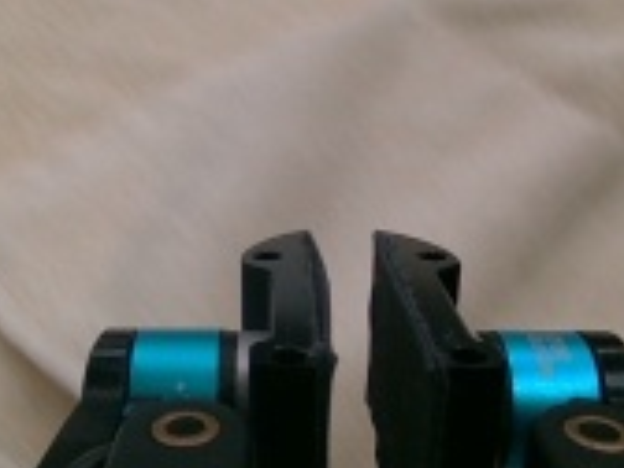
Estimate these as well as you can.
1. Depth estimate for the spot at pixel (481, 102), please.
(A) 26 centimeters (B) 40 centimeters
(A)
2. Under 10 centimeters from the camera, the spot at pixel (614, 50)?
(A) Yes (B) No
(B)
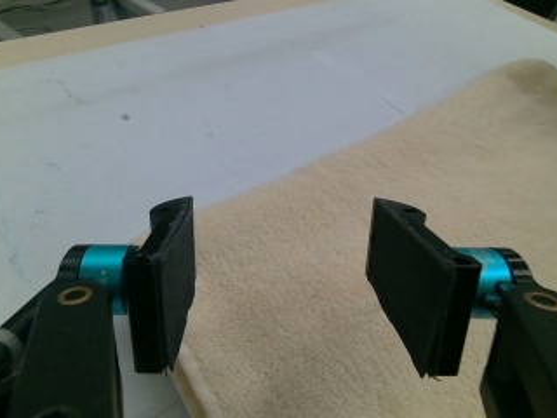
3. Depth estimate for the spot at pixel (434, 310), please.
(A) 5 centimeters (B) 4 centimeters (C) 8 centimeters
(C)
4. Under 41 centimeters from the camera, the spot at pixel (150, 188)?
(A) No (B) Yes
(B)
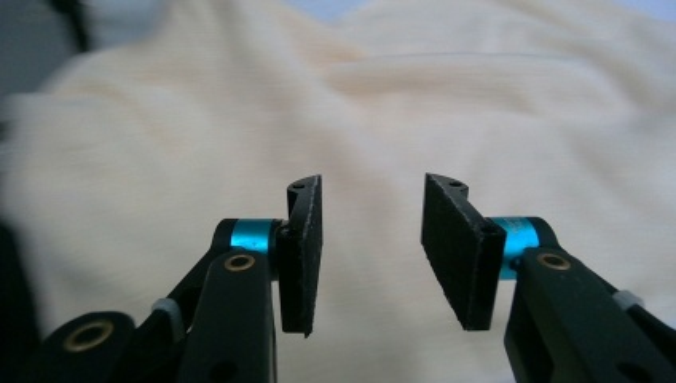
5. Depth estimate for the spot at pixel (161, 134), please.
(A) 17 centimeters (B) 24 centimeters
(B)
6. Under 40 centimeters from the camera, the spot at pixel (544, 165)?
(A) Yes (B) No
(A)
